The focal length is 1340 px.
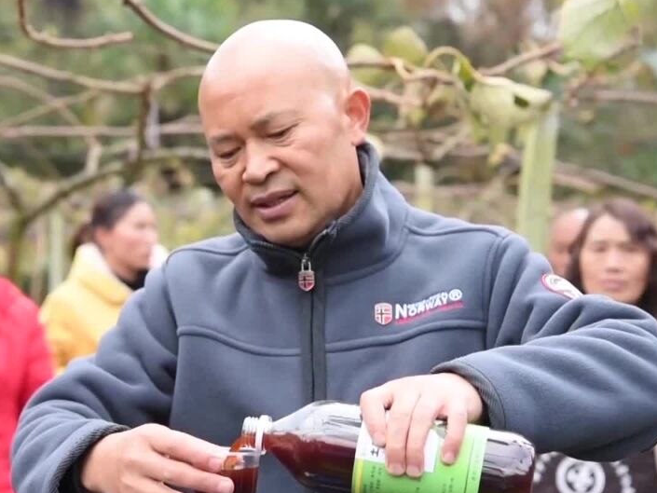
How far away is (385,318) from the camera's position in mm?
1773

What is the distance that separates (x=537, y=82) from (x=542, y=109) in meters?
0.33

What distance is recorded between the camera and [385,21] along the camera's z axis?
14972 millimetres

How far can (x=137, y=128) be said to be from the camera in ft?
21.0

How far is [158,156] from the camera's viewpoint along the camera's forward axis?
22.8 feet

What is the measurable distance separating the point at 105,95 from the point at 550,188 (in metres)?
4.37

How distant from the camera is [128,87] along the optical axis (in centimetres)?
525

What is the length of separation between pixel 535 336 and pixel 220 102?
497mm

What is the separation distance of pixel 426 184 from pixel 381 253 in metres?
6.11

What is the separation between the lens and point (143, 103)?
18.6 ft

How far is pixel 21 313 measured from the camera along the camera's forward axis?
183 inches

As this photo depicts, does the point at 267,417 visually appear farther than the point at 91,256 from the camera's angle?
No

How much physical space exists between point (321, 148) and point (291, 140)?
5cm

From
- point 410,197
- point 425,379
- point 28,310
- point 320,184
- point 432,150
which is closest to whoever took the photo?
point 425,379

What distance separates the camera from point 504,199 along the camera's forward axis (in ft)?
34.3

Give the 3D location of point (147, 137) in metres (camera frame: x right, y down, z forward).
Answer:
(-0.87, -0.52, 6.42)

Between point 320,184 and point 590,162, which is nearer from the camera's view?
point 320,184

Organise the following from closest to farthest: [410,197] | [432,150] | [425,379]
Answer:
[425,379] < [432,150] < [410,197]

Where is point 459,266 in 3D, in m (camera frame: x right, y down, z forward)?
(0.17, 0.03, 1.79)

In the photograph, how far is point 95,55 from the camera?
16.7m

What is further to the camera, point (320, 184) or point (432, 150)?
point (432, 150)

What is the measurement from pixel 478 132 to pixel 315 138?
2378 mm

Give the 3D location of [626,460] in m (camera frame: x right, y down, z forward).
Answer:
(0.72, 0.52, 3.28)
